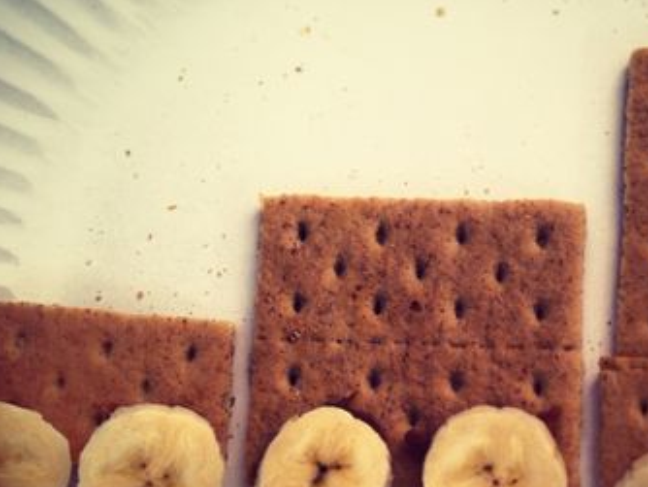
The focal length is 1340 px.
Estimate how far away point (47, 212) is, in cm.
27.8
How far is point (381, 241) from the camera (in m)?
0.269
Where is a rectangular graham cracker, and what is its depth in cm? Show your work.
Position in the image: (418, 317)
Edges: (259, 321), (581, 317)
Span in pixels = sqrt((581 - 259)^2 + (321 - 317)^2) = 322 px
True span ≈ 6.4 cm
Distance = focal length * true span / span in pixels = 1340 * 6.4 / 322 = 26.6 cm
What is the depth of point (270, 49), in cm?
27.9
